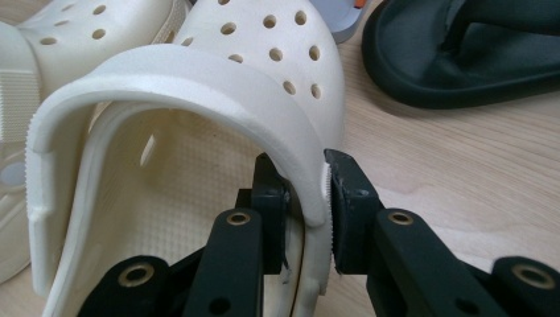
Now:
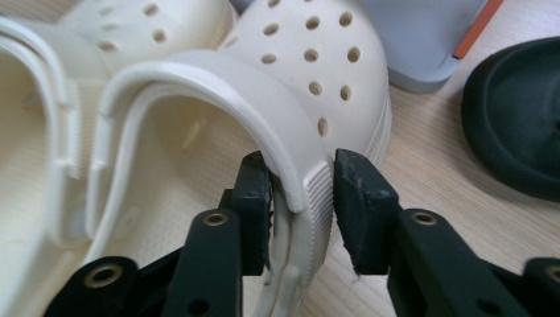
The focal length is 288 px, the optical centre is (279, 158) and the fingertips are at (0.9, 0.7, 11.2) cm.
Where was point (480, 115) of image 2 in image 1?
[373, 50]
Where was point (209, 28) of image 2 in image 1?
[152, 25]
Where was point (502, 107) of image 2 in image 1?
[392, 41]
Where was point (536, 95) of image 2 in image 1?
[420, 26]
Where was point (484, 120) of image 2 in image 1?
[377, 54]
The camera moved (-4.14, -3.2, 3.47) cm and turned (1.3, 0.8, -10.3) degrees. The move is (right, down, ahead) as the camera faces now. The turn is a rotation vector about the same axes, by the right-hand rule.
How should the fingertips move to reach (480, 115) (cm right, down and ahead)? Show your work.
Same point in image 1: (373, 50)
Lens distortion: small
Without the rotation = (373, 50) rotated by (-1.3, -0.8, 10.3) degrees = (385, 76)
Disparity in x = 385 - 480 = -95 px
Pixels from centre = 385 - 279 = 106 px
Depth = (focal length · move right - pixels from centre · move ahead) / disparity = (288 · (-4.14) - 106 · 3.47) / (-95) = (-1192.32 - 367.82) / (-95) = -1560.14 / (-95) = 16.4 cm
Right of the camera = (x - centre x) · depth / focal length = (480 - 279) · 16.4 / 288 = 11.4 cm
Down from the camera = (y - centre y) · depth / focal length = (115 - 158) · 16.4 / 288 = -2.4 cm
Offset = (right, down, depth) - fingertips = (11.4, -2.4, 16.4) - (0.9, 0.7, 11.2) = (10.5, -3.1, 5.2) cm
Would the fingertips close on that exact spot? no
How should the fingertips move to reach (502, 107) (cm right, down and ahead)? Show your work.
Same point in image 1: (392, 41)
Lens distortion: small
Without the rotation = (392, 41) rotated by (-1.3, -0.8, 10.3) degrees = (405, 70)
Disparity in x = 405 - 502 = -97 px
Pixels from centre = 405 - 279 = 126 px
Depth = (focal length · move right - pixels from centre · move ahead) / disparity = (288 · (-4.14) - 126 · 3.47) / (-97) = (-1192.32 - 437.22) / (-97) = -1629.54 / (-97) = 16.8 cm
Right of the camera ≈ 13.2 cm
Down from the camera ≈ -3.0 cm
Offset = (right, down, depth) - fingertips = (13.2, -3.0, 16.8) - (0.9, 0.7, 11.2) = (12.3, -3.7, 5.6) cm
Would the fingertips close on that exact spot? no
